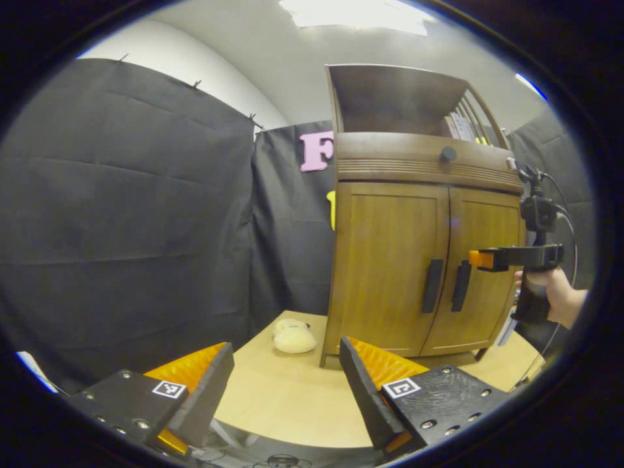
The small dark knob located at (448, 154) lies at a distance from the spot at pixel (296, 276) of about 119.2cm.
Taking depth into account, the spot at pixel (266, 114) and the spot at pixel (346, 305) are 266.4cm apart.
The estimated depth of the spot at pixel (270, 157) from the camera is 150.1cm.
